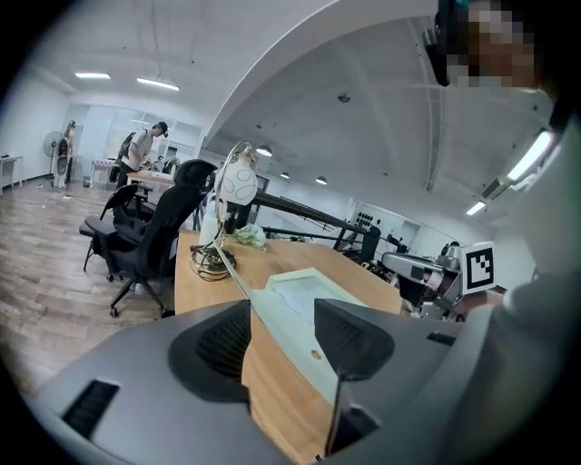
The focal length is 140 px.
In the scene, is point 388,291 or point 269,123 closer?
point 388,291

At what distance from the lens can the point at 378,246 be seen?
2306 mm

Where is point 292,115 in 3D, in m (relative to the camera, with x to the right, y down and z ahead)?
(0.133, -3.571, 3.470)

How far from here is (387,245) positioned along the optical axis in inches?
85.62

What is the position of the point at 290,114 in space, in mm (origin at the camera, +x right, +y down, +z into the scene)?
(49, -3587, 3447)

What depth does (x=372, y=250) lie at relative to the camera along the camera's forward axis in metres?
2.083

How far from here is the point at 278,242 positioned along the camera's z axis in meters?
0.897

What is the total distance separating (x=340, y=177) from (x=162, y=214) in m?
6.717

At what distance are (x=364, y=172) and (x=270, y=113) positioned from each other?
4355 millimetres

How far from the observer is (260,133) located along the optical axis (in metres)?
4.987

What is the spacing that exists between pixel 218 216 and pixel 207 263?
172mm

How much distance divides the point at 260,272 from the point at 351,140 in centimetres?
486.2

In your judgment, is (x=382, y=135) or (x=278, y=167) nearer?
(x=382, y=135)

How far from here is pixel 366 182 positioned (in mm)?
5327

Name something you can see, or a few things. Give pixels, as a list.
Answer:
- folder (299, 299)

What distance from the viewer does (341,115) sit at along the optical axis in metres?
2.800

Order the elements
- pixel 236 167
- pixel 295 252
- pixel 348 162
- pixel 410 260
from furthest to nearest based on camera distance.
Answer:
pixel 348 162 → pixel 295 252 → pixel 236 167 → pixel 410 260

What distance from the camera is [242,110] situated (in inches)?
139.97
